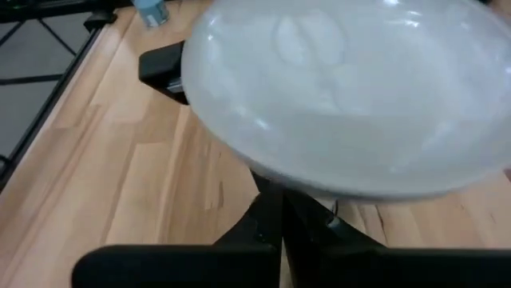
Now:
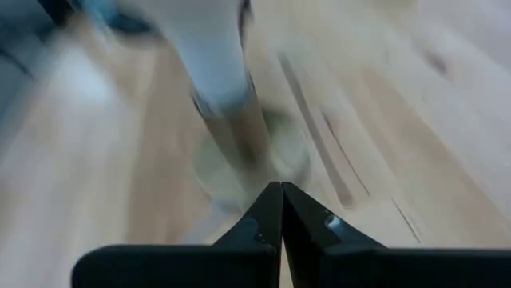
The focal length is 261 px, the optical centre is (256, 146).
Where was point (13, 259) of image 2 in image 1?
out of view
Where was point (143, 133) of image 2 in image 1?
[178, 173]
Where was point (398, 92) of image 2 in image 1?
[463, 201]
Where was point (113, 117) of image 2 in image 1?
[148, 142]
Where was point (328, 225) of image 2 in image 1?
on the gripper
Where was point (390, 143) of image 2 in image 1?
hidden
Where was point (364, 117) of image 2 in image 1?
[422, 224]
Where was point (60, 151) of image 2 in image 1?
[88, 170]
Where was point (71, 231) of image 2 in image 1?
hidden
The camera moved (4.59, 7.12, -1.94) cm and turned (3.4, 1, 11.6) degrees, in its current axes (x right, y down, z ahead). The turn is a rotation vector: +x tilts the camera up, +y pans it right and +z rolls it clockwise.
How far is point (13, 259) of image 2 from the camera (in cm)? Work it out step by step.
Same point in image 1: out of view, so can't triangulate
Depth by eye ~ 21.4 cm
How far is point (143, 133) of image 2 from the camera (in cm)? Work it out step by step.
Same point in image 1: (178, 173)
Lens distortion: small
Corrected for the turn = (178, 173) rotated by (-3.4, -1, -11.6) degrees = (181, 205)
Parallax in y = 205 - 133 = 72 px
Pixels from centre = 205 - 146 = 59 px
Depth = (focal length * move down - pixels from centre * move ahead) / parallax = (261 * 7.12 - 59 * (-1.94)) / 72 = (1858.32 - (-114.46)) / 72 = 1972.78 / 72 = 27.4 cm
